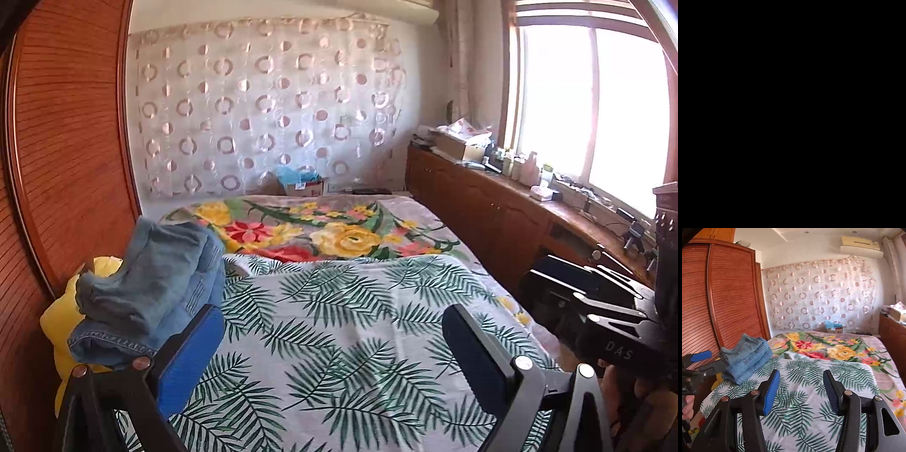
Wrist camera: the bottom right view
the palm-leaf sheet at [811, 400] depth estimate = 0.3 m
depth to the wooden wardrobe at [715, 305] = 0.7 m
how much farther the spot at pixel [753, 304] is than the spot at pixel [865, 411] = 1.2 m
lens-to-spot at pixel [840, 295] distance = 1.7 m
